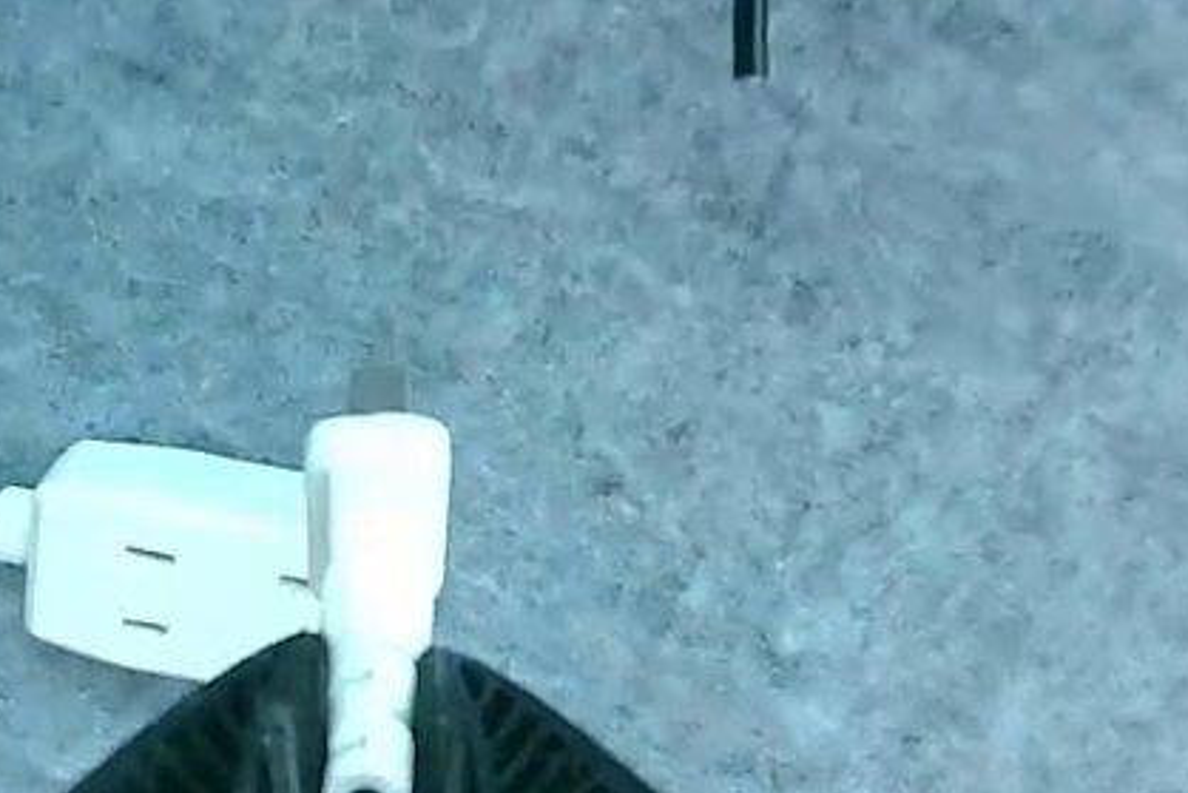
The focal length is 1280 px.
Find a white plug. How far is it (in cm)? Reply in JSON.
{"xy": [163, 552], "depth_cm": 18.2}
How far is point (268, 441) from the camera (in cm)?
19.5
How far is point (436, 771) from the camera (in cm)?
11.7
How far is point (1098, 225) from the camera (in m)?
0.181
